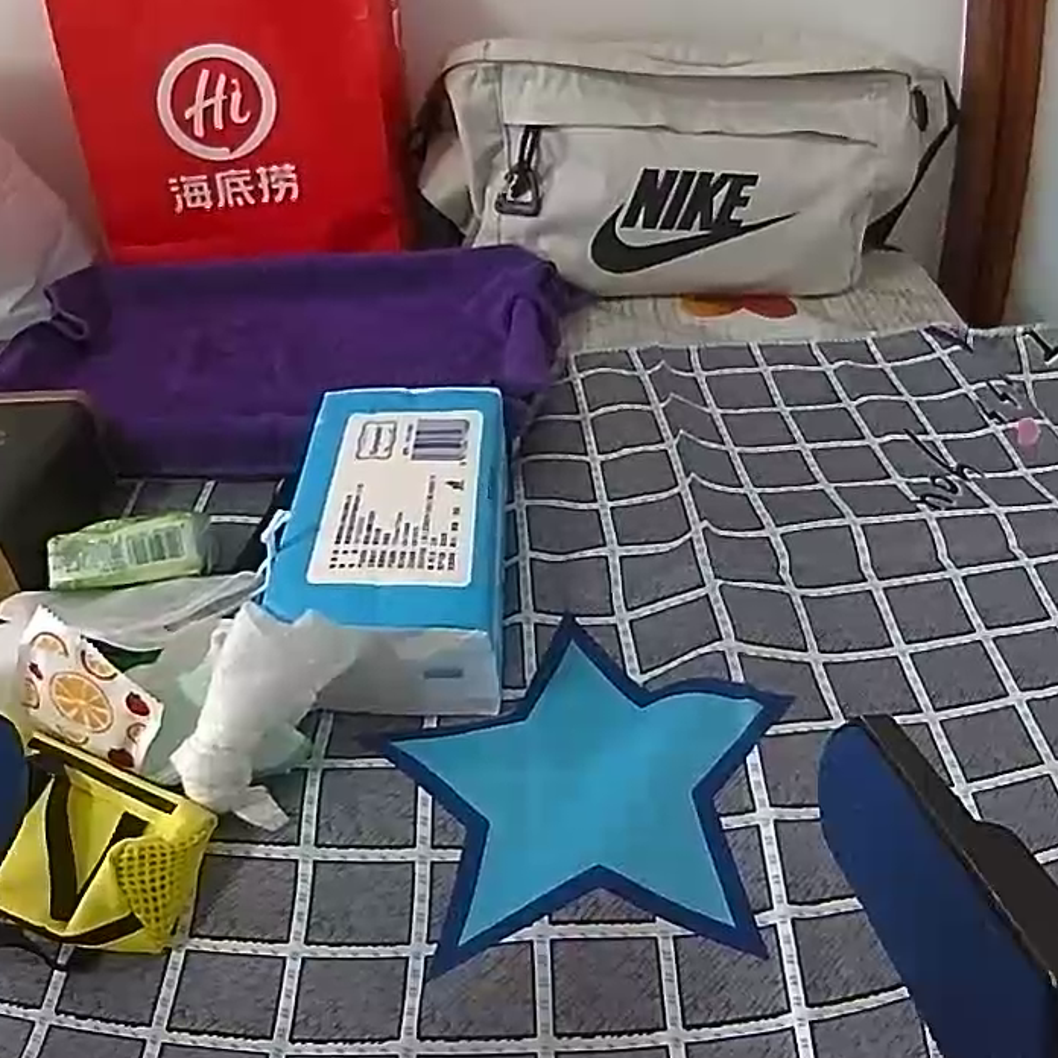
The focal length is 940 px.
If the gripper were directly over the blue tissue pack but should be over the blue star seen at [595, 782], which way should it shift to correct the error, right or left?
right
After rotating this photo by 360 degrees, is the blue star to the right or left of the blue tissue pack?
right
